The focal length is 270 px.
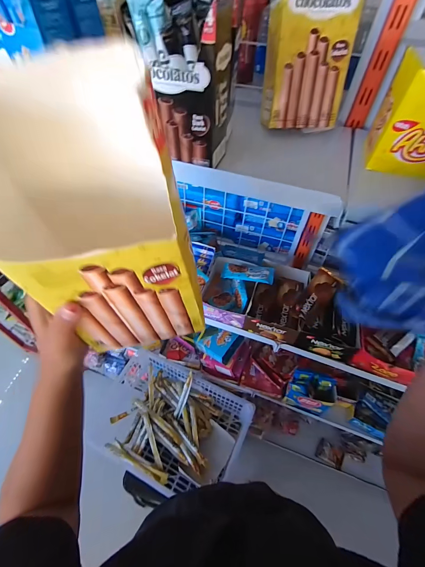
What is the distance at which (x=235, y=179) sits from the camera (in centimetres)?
38.1

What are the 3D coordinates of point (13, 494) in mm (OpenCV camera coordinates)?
(-214, 227, 289)

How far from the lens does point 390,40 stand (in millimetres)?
411

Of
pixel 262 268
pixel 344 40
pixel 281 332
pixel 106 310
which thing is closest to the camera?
pixel 106 310

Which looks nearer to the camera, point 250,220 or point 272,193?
point 272,193

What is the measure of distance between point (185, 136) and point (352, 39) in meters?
0.28

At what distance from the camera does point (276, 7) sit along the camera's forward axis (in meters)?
0.38

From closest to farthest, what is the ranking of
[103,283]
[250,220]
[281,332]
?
[103,283], [281,332], [250,220]

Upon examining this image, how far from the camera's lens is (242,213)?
0.78 meters

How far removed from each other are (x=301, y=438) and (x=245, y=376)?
0.49 metres

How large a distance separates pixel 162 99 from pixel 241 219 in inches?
19.61

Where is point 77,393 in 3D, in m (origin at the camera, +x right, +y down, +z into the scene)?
(-0.147, 0.119, 0.291)

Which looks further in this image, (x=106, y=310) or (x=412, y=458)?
(x=412, y=458)

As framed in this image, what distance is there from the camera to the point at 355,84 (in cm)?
47.7

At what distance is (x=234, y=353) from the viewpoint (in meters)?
0.90

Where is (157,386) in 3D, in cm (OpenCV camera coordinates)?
(-19.2, 35.8, 93.0)

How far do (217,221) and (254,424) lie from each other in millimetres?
875

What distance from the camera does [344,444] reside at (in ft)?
3.67

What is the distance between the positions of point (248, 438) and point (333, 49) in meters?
1.28

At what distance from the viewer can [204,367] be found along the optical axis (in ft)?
3.23

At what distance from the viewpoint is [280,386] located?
2.965 ft

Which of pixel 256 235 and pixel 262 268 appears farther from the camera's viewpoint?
pixel 256 235

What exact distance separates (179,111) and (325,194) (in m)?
0.21
